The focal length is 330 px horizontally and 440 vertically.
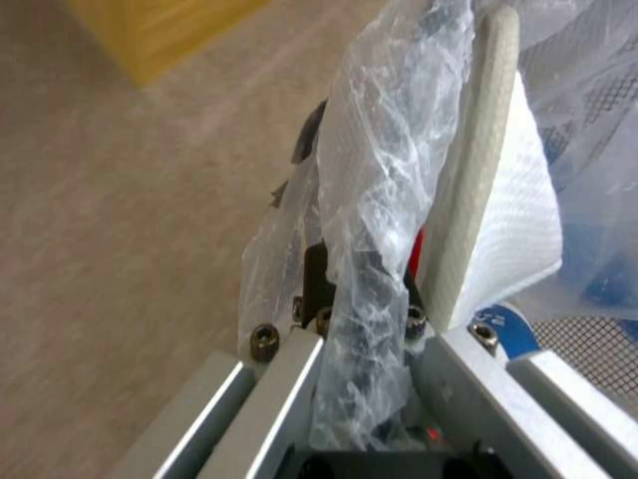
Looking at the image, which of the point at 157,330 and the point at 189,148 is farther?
the point at 189,148

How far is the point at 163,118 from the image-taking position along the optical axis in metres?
0.47

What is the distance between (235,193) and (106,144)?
178 mm

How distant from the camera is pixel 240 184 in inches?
19.19

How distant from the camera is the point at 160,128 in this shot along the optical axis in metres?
0.47

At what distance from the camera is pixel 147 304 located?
39.3cm

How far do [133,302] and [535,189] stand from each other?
0.41m

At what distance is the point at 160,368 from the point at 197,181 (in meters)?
0.20

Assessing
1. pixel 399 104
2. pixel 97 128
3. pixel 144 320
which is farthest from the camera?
pixel 97 128

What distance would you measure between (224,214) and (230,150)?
0.08 meters

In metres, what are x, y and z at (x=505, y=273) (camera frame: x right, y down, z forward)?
(0.089, 0.011, 0.151)

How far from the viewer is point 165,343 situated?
390 millimetres

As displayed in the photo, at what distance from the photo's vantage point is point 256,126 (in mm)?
524

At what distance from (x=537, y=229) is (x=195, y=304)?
378 millimetres

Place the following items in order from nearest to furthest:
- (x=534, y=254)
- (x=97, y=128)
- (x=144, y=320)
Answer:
1. (x=534, y=254)
2. (x=144, y=320)
3. (x=97, y=128)

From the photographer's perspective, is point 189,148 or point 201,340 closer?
point 201,340

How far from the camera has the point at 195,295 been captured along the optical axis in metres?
0.42

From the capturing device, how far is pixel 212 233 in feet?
1.48

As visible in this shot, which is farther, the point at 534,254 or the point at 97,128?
the point at 97,128

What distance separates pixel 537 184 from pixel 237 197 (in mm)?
404

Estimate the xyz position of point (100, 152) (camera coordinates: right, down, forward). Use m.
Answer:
(-0.290, -0.091, 0.429)

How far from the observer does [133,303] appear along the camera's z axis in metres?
0.39

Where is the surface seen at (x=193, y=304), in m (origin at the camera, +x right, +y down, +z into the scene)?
(-0.159, 0.060, 0.415)
